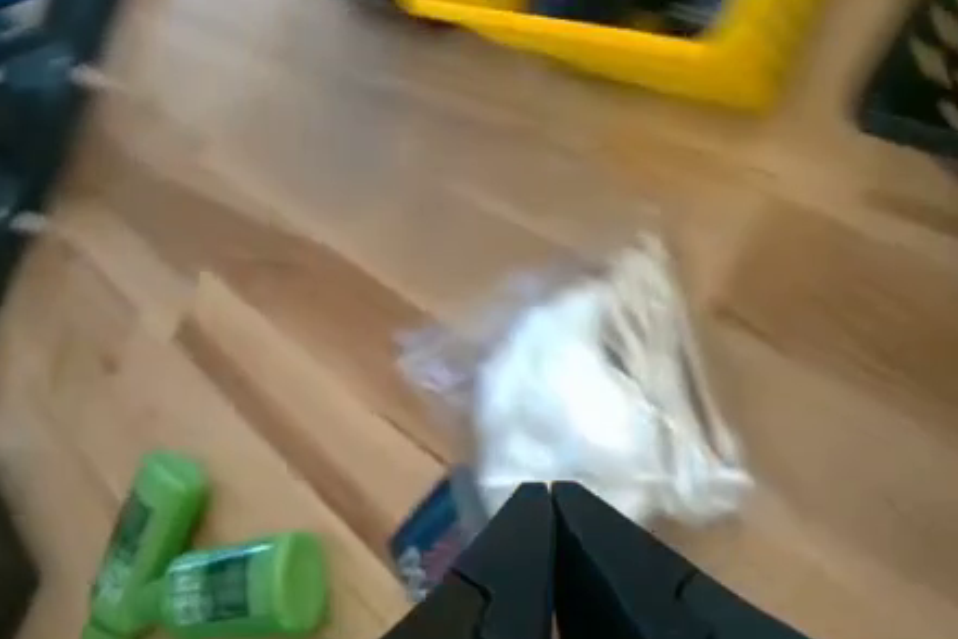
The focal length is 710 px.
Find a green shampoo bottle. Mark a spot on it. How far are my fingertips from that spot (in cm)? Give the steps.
Where the fingertips would meet: pixel (560, 504), depth ≈ 10.9 cm
Green shampoo bottle: pixel (244, 592), depth ≈ 26.1 cm
Ahead = object depth - fingertip depth = 26.1 - 10.9 = 15.2 cm
Right of the fingertips ≈ -10.3 cm
Down from the fingertips ≈ 5.9 cm
Total distance = √(ahead² + right² + down²) = √(15.2² + (-10.3)² + 5.9²) = 19.3 cm
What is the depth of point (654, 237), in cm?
21.3
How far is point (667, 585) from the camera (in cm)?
7.0
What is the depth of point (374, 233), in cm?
28.8
